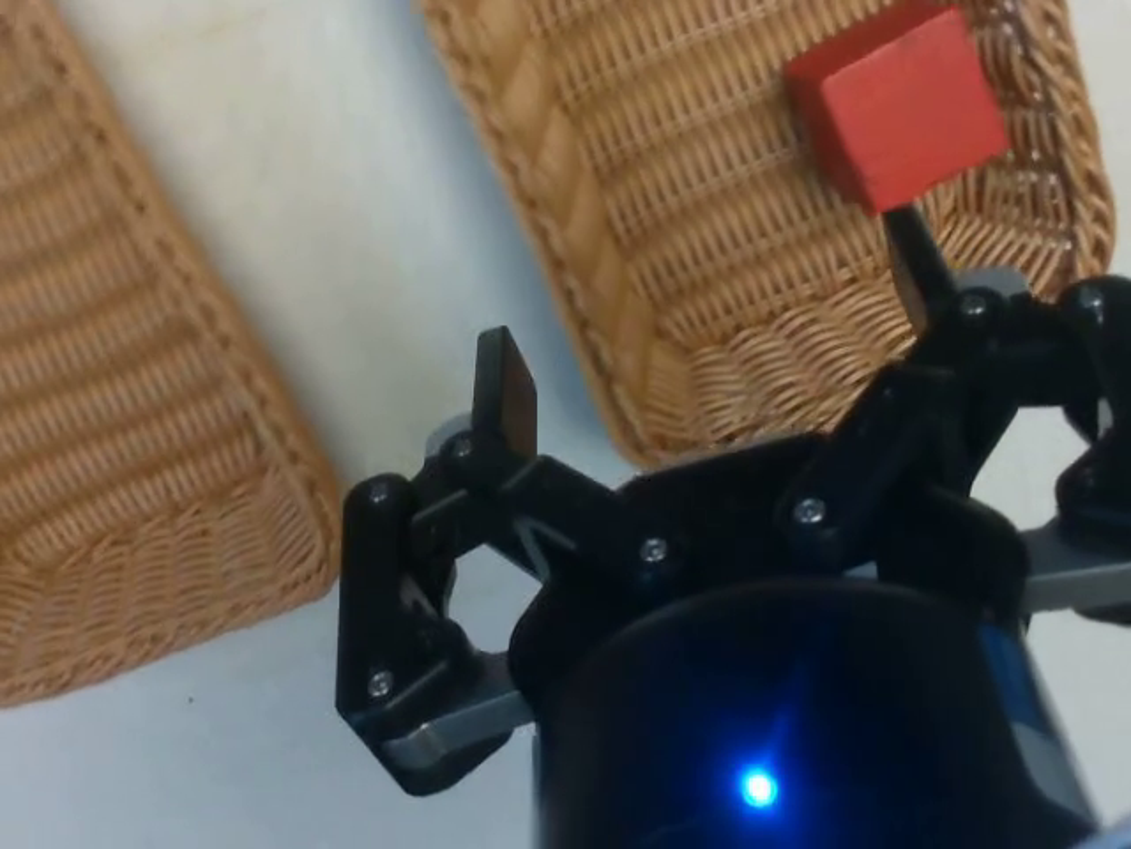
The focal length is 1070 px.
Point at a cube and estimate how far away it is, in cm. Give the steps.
Location: (898, 107)
Edges: (810, 151), (981, 63)
Apparent size = sqrt((981 - 810)**2 + (151 - 63)**2) = 192 px
Actual size ~ 6.6 cm
Depth = focal length * actual size / apparent size = 1070 * 6.6 / 192 = 36.8 cm
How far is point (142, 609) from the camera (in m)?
0.447
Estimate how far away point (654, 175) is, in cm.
40.8
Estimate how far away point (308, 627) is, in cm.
51.3
